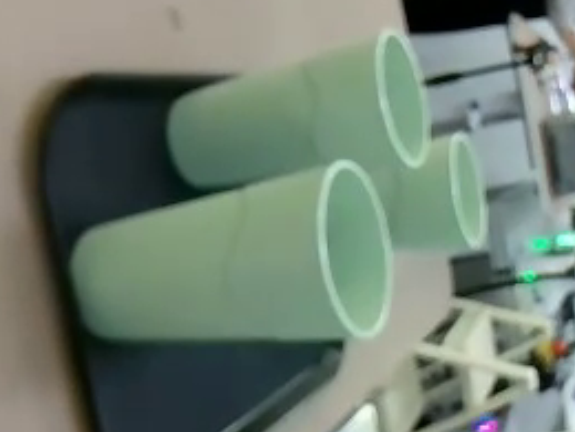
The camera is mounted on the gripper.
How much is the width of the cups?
73 millimeters
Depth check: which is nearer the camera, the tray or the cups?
the cups
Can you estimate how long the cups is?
174 millimeters
